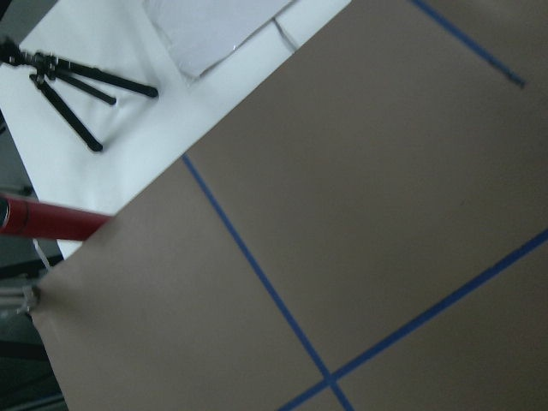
point (399,259) observed depth: 48 centimetres
measured depth of point (157,255): 62 centimetres
point (437,327) range from camera: 46 centimetres
point (515,65) observed depth: 47 centimetres
